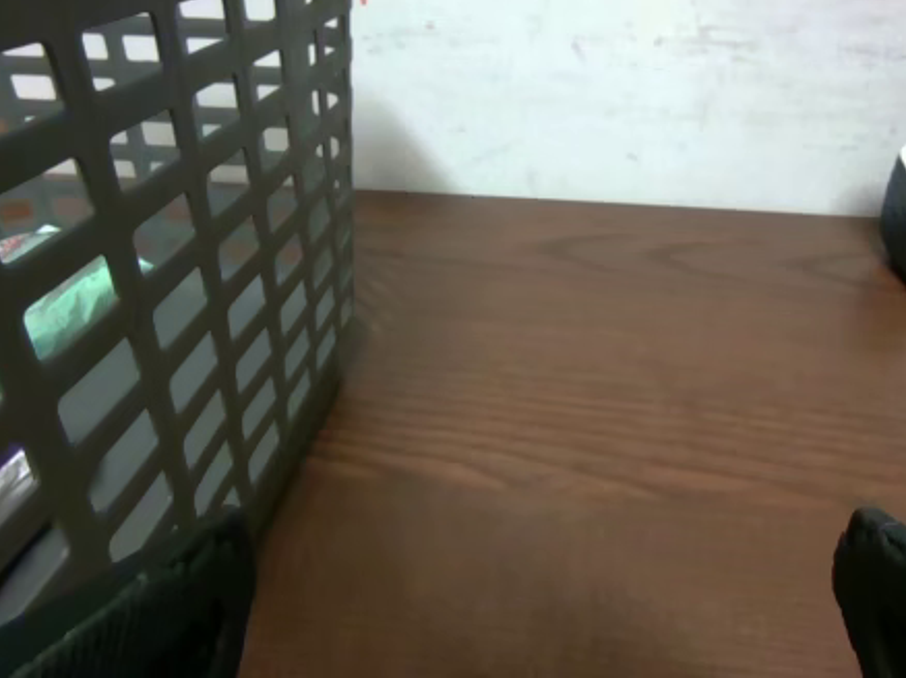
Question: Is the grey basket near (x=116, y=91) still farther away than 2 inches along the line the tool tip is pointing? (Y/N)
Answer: Y

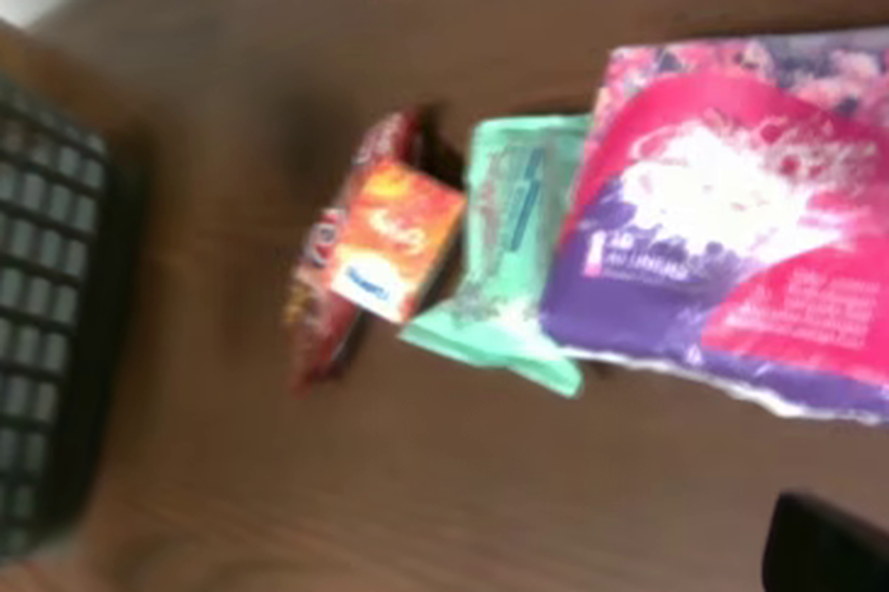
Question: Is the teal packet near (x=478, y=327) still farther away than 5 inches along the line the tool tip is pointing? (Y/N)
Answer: Y

